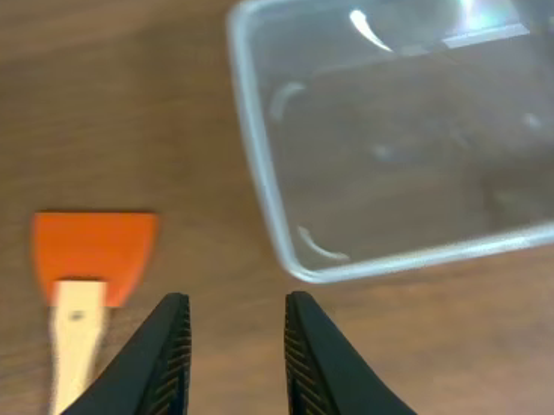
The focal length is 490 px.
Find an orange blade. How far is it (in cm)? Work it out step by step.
Location: (91, 246)
Endpoints: (34, 258), (144, 260)
Apparent size = sqrt((144 - 34)^2 + (260 - 258)^2) = 110 px
Physical size ≈ 8.6 cm
Depth = focal length * physical size / apparent size = 490 * 8.6 / 110 = 38.3 cm
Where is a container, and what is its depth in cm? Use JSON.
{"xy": [479, 85], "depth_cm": 39.6}
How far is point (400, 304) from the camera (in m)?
0.34
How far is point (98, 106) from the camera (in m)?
0.42
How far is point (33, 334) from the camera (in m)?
0.36
